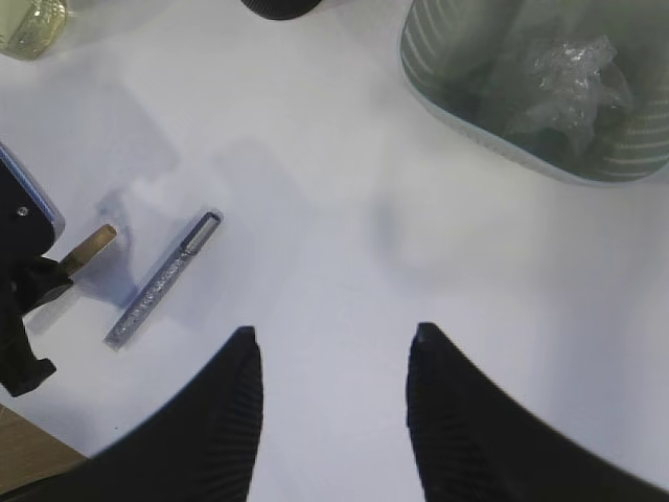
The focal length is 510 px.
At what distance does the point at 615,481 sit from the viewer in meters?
0.062

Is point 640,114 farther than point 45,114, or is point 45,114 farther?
point 45,114

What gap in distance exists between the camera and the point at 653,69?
0.314 meters

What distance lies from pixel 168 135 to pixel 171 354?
0.547 ft

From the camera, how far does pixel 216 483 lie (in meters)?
0.080

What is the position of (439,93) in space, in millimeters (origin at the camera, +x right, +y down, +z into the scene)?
(68, -92, 342)

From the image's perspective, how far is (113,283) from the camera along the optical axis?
1.325 feet

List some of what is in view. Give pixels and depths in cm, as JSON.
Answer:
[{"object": "plastic sheet", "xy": [571, 68], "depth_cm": 29.5}]

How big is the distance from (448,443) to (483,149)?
0.283 meters

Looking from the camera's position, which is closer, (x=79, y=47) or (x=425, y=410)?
(x=425, y=410)

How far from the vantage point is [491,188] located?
34.2cm

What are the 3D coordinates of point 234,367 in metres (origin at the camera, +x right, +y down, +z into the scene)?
(-0.019, 0.025, 0.096)

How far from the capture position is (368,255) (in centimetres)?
35.9

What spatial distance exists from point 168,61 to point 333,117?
13.8cm

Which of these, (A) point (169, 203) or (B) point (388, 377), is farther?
(A) point (169, 203)

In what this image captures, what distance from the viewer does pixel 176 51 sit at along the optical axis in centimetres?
39.3

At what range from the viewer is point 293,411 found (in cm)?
37.1
